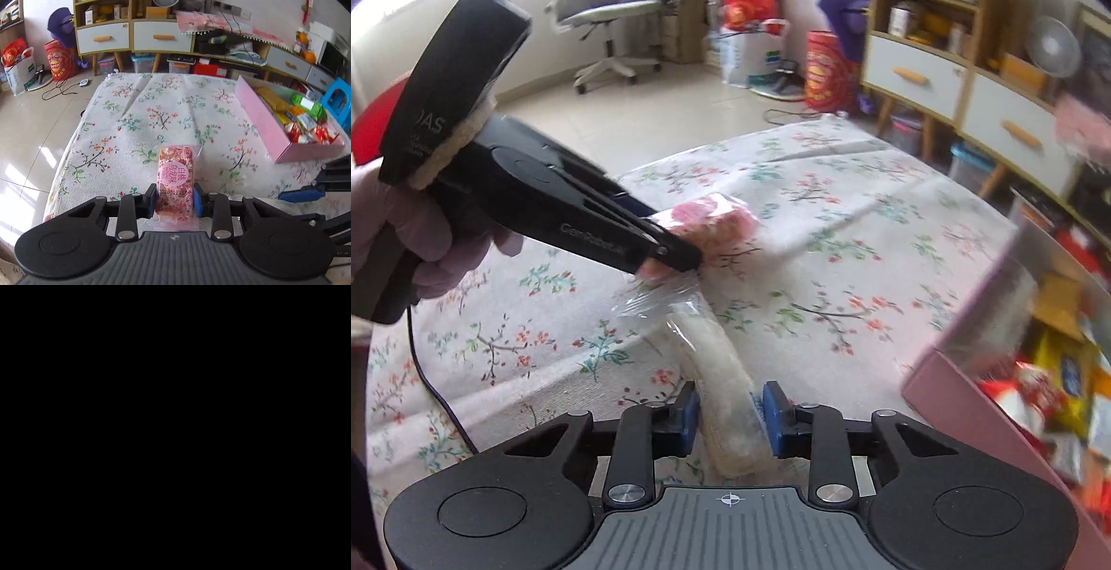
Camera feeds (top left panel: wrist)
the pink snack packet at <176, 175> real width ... 30 mm
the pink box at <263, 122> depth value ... 239 mm
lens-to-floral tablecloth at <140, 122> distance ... 239 mm
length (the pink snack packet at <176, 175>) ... 66 mm
